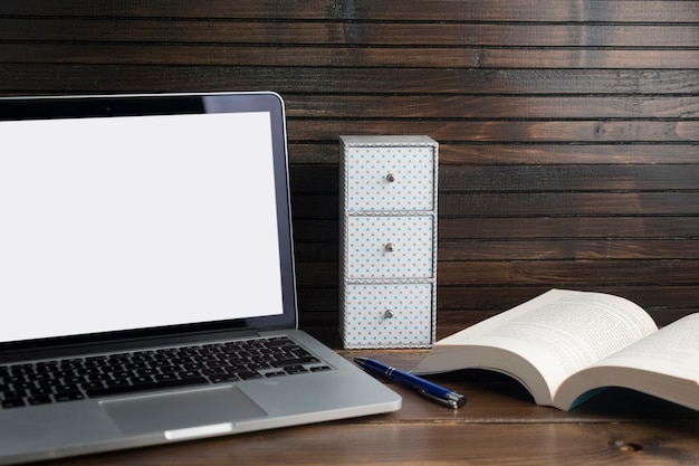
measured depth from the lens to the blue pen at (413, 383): 113.3 cm.
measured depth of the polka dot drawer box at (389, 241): 124.8 cm.
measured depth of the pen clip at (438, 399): 111.2 cm.
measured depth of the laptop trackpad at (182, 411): 104.9 cm.
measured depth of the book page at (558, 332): 114.0 cm.
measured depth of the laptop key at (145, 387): 108.8 cm.
